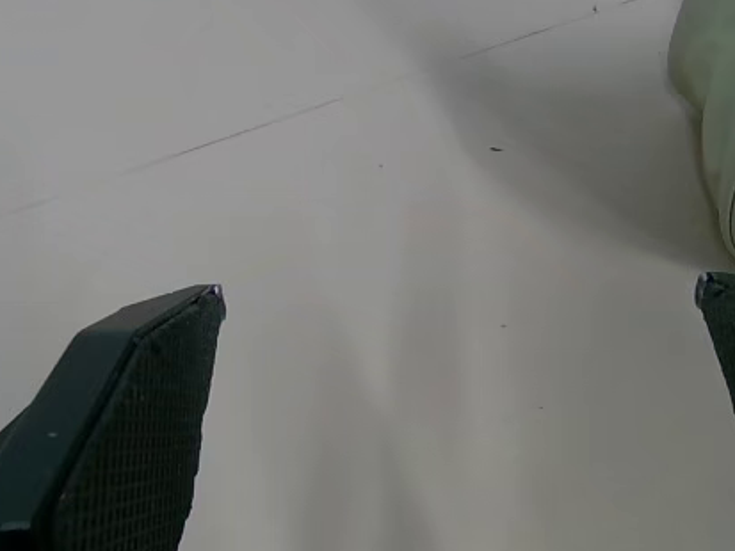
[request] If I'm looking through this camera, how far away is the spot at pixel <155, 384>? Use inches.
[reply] 3.0
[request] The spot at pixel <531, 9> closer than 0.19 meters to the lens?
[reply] No.
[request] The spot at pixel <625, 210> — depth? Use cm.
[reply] 24.2
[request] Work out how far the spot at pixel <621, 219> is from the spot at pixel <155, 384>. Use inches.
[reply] 7.9
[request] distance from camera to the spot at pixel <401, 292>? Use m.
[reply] 0.220
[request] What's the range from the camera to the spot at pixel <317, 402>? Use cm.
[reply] 19.2
